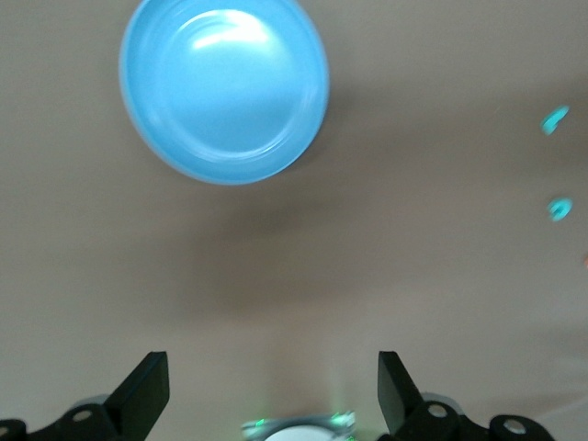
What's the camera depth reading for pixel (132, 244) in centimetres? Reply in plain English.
The z-distance from the camera to pixel (132, 244) is 44.6 cm.
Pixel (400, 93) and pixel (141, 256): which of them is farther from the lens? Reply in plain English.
Between pixel (141, 256) and pixel (400, 93), the one that lies farther from the camera is pixel (141, 256).
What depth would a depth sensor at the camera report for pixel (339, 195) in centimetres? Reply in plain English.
Along the camera's viewing axis, pixel (339, 195) is 43.1 cm out.
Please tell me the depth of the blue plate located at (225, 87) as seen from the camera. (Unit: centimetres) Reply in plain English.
The camera sees the blue plate located at (225, 87) at a depth of 36.5 cm.
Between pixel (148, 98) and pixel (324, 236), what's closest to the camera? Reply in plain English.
Of pixel (148, 98) and pixel (324, 236), the one in front from the camera's view is pixel (148, 98).
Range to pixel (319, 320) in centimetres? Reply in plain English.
The camera is separated from pixel (319, 320) by 51.8 cm.
